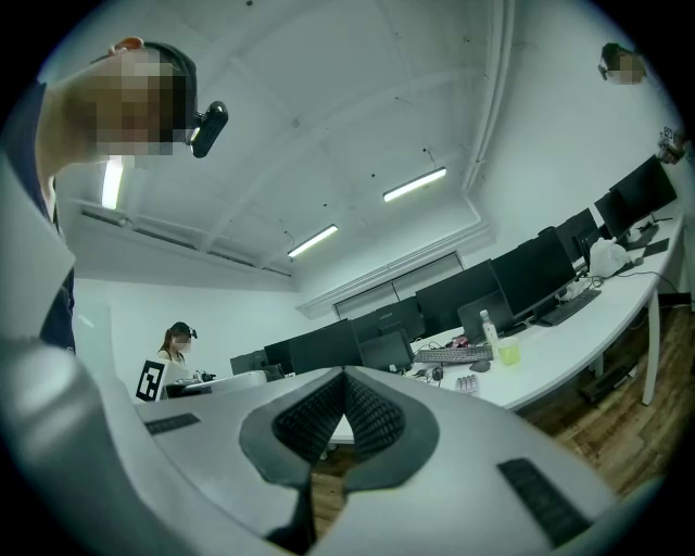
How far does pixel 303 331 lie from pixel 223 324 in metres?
2.039

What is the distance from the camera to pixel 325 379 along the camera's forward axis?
0.088 meters

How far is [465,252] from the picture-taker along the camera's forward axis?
3.311 m

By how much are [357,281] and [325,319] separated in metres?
1.476

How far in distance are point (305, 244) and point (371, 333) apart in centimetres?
236.0

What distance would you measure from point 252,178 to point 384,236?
2981 millimetres

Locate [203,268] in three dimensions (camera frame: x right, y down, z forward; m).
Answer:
(-2.733, -0.233, 2.547)

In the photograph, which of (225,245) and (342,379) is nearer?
(342,379)

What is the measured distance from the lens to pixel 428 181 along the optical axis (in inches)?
95.34

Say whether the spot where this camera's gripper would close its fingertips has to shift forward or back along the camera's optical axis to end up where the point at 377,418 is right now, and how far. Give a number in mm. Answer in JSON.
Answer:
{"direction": "back", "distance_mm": 38}

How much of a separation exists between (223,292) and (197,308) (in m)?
0.637

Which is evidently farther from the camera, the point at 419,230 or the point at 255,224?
the point at 419,230

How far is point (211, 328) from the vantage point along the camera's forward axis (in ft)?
7.200

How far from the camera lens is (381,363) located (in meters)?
1.013

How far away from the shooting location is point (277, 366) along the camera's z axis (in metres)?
1.375

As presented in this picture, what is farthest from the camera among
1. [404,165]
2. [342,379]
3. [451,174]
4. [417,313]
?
[451,174]

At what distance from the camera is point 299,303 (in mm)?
4509

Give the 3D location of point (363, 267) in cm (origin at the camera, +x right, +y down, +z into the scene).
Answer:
(39.4, -32.0, 394.2)

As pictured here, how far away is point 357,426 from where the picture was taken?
0.082m

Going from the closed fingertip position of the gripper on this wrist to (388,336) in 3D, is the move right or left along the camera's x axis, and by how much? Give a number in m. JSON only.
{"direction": "right", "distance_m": 0.275}

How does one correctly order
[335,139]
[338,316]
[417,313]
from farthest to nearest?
1. [338,316]
2. [335,139]
3. [417,313]

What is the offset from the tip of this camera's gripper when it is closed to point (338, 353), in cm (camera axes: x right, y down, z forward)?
(-4.4, 37.0, 80.4)

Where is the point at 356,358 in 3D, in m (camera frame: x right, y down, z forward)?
(0.054, 0.429, 0.852)

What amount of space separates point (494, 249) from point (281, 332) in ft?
17.113

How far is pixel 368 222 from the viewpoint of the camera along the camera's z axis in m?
3.848

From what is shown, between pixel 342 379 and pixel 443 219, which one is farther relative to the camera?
pixel 443 219

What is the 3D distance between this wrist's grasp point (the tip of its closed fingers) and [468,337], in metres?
1.047
